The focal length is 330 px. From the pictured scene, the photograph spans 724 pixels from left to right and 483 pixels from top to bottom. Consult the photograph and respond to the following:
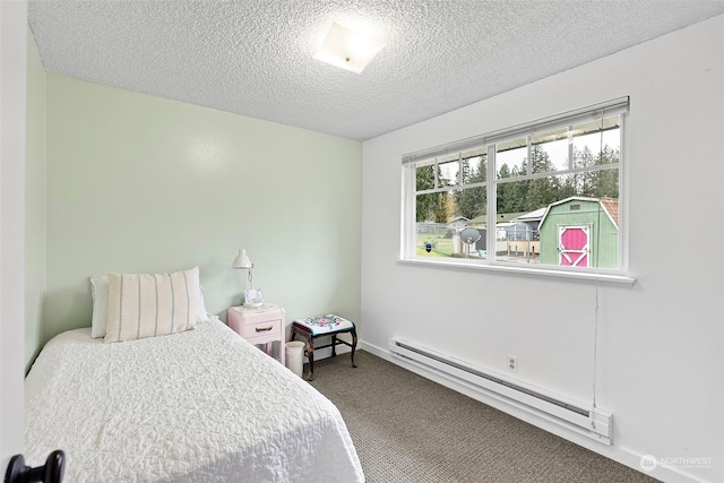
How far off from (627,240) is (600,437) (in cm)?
119

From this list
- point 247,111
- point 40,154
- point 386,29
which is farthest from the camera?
point 247,111

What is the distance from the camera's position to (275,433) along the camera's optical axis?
4.11ft

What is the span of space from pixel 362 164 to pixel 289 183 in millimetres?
979

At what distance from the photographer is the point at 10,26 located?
53 cm

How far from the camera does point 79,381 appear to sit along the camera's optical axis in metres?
1.58

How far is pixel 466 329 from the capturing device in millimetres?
2781

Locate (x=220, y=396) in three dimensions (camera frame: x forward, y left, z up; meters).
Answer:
(1.47, 0.63, -0.69)

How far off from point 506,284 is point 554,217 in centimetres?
59

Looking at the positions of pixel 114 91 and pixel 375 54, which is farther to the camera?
pixel 114 91

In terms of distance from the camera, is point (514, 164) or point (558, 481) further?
point (514, 164)

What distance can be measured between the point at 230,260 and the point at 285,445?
6.74ft

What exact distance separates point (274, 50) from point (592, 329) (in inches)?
103

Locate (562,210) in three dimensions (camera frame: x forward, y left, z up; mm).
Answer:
(2330, -1415, 215)

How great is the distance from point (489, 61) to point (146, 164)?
2616mm

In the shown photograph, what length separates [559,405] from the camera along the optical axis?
2162 millimetres

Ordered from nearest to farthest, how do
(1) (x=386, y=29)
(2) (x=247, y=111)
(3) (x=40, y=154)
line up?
(1) (x=386, y=29) → (3) (x=40, y=154) → (2) (x=247, y=111)

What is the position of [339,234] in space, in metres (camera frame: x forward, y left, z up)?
(3.73, 0.25, 0.08)

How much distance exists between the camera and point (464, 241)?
299 centimetres

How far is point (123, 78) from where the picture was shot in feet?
7.68

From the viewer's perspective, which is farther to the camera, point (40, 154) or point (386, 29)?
point (40, 154)

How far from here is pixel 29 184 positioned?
1852 mm

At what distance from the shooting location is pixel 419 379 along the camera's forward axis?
3.03m
